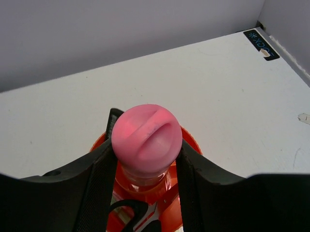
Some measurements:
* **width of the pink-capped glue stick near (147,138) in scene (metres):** 0.043
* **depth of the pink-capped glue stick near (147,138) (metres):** 0.106
